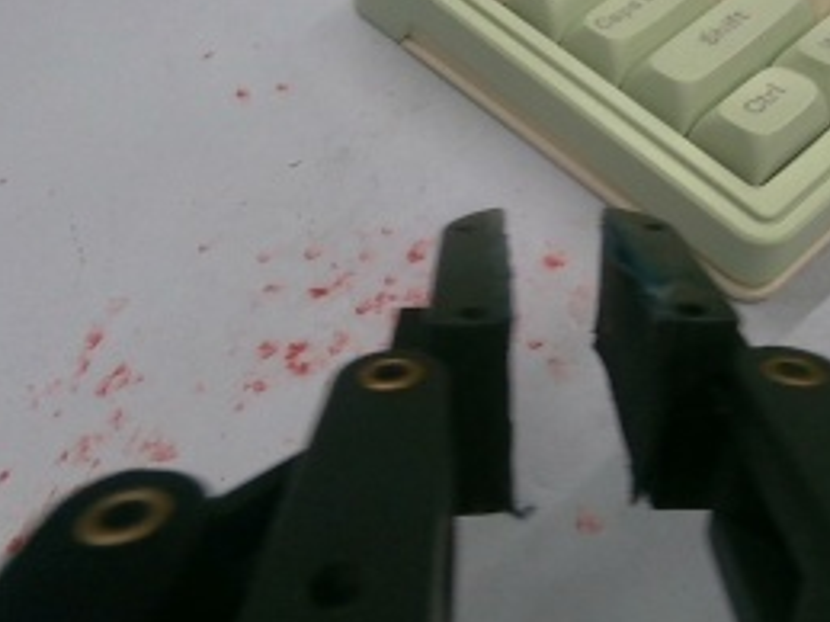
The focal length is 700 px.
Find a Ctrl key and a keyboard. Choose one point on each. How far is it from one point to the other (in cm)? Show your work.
Ctrl key: pixel (767, 120), depth ≈ 13.1 cm
Keyboard: pixel (735, 68), depth ≈ 14.0 cm
Gap in the image plane ≈ 1.3 cm
Depth gap = 14.0 − 13.1 = 0.9 cm
Total distance = √(gap in the image plane² + depth gap²) = √(1.3² + 0.9²) = 1.6 cm
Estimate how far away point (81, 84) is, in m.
0.212
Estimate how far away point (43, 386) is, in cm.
15.9
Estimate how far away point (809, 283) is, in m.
0.145
